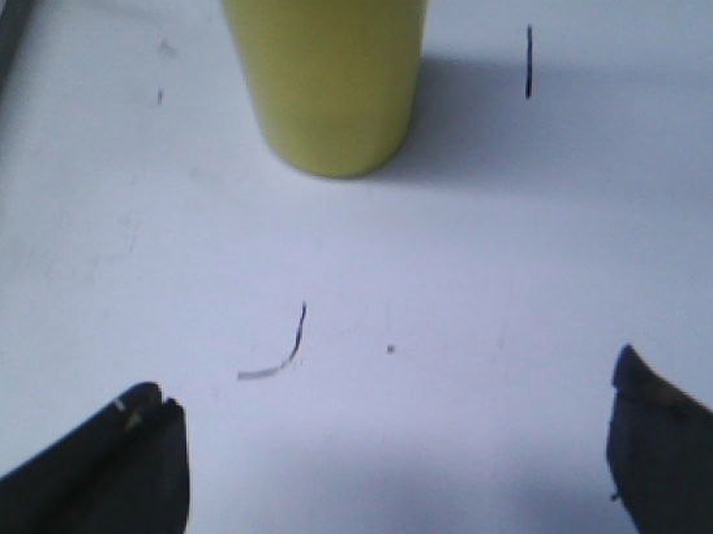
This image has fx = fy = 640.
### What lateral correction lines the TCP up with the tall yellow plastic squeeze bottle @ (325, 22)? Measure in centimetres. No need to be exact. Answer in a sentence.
The left/right displacement of the tall yellow plastic squeeze bottle @ (325, 22) relative to the tool tip is 2cm to the left.

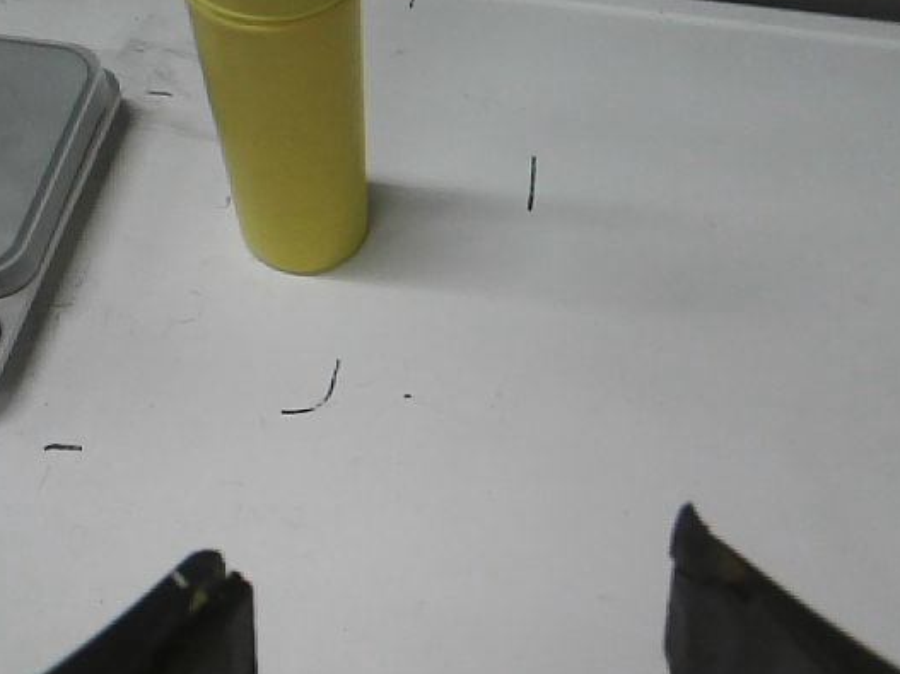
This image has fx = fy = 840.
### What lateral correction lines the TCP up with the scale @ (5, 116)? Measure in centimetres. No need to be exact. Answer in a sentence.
The left/right displacement of the scale @ (5, 116) relative to the tool tip is 21cm to the left.

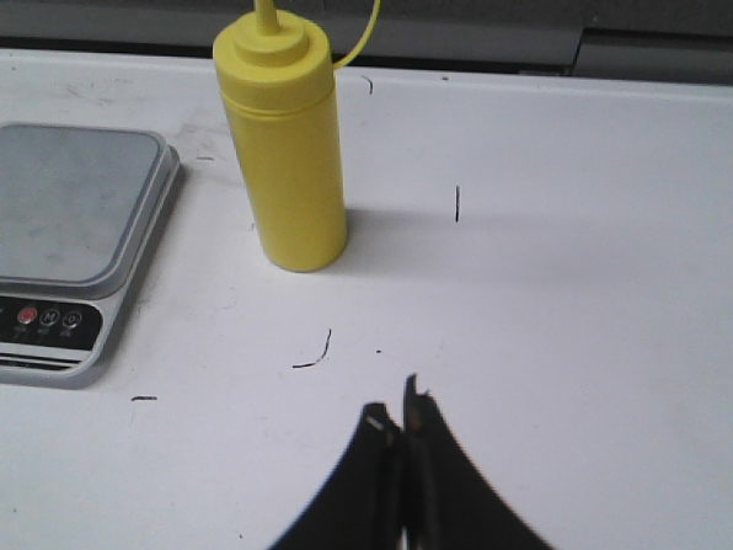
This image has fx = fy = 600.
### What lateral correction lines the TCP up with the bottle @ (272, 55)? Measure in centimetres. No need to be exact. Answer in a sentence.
The left/right displacement of the bottle @ (272, 55) relative to the tool tip is 6cm to the left.

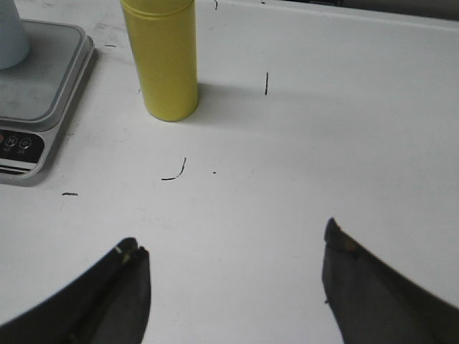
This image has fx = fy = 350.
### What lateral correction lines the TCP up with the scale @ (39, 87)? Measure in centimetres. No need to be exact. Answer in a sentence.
The left/right displacement of the scale @ (39, 87) relative to the tool tip is 21cm to the left.

